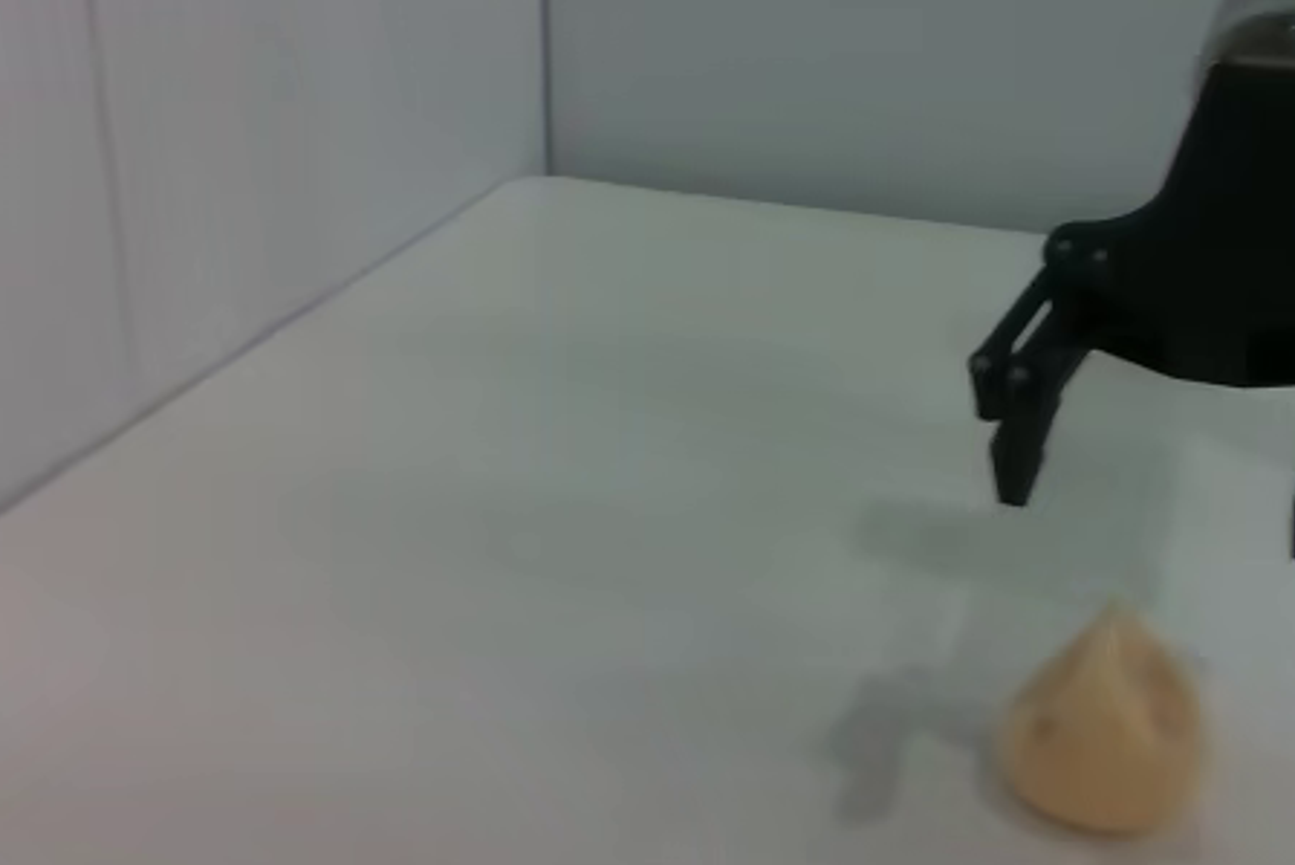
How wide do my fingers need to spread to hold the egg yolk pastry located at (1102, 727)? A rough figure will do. 2 inches
